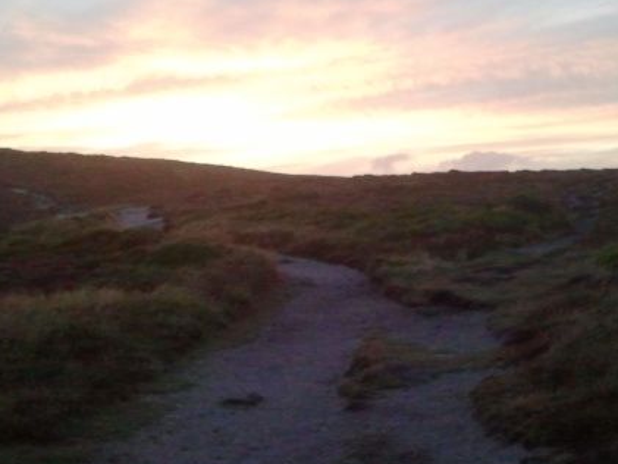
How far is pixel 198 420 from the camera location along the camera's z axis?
12786 mm

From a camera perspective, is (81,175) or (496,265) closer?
(496,265)

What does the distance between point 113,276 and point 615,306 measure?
42.0ft

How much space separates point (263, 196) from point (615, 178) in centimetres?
1812

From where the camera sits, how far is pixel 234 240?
36.3 metres

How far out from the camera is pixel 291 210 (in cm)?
4412

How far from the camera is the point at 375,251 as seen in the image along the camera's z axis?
3036 centimetres

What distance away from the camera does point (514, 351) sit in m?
14.6

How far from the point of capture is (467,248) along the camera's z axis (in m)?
29.8

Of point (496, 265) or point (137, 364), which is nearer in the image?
point (137, 364)

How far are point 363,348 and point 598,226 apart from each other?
61.8ft

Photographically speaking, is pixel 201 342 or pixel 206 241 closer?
pixel 201 342

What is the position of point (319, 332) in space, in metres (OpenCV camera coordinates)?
(0.19, 1.83, 19.39)

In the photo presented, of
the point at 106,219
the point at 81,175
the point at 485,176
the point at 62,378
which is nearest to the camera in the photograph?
the point at 62,378

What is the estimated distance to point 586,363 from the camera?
11896 mm

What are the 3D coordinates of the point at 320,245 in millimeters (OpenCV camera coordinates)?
(365, 434, 33189)

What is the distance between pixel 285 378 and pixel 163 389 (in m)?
1.91

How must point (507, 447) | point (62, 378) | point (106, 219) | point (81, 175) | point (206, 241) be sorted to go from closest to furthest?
point (507, 447) → point (62, 378) → point (206, 241) → point (106, 219) → point (81, 175)

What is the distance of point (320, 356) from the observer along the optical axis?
17068mm

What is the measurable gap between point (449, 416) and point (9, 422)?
194 inches

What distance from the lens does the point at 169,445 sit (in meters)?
11.6

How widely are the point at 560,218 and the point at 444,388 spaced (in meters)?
25.7

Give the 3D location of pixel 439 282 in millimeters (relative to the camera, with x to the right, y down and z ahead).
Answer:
(2851, 1105, 23283)
